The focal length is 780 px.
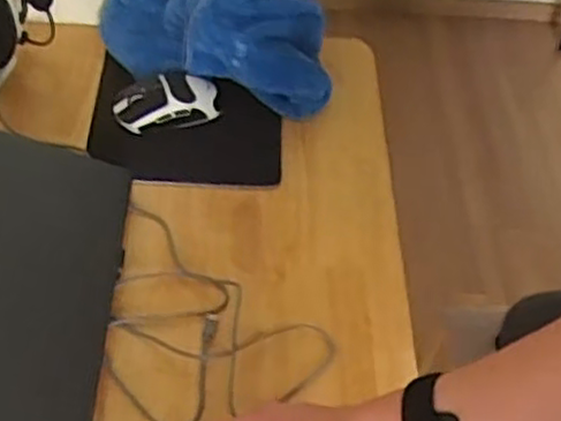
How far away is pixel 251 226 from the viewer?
2.574ft

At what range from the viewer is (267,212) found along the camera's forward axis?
79.5 centimetres

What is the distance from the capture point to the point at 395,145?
2.083 metres

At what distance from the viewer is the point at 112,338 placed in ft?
2.278

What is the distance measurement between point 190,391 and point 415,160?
149.4cm

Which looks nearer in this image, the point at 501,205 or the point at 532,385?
the point at 532,385

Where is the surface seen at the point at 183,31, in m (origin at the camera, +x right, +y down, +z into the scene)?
(-0.104, -0.191, 0.847)

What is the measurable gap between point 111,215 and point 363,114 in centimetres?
31.5

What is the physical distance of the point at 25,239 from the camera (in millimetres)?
697

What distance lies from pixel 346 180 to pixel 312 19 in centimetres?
18.2

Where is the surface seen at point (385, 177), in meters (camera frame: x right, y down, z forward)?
(0.112, -0.035, 0.841)

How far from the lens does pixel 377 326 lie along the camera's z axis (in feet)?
2.364

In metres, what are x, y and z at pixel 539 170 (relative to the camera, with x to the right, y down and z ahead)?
(0.694, -0.107, 2.121)

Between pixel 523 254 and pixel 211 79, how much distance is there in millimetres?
1312

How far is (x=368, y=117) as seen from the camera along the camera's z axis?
35.25 inches

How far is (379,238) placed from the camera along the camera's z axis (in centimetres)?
78.1

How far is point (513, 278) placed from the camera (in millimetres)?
1938

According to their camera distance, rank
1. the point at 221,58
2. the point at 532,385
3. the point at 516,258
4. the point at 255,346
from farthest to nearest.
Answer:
the point at 516,258 > the point at 221,58 > the point at 255,346 > the point at 532,385

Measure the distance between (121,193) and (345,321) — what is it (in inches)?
9.88

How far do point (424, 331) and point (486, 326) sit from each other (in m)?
0.089

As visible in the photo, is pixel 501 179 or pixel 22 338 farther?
pixel 501 179

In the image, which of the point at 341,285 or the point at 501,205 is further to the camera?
the point at 501,205

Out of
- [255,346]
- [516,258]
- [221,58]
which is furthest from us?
[516,258]
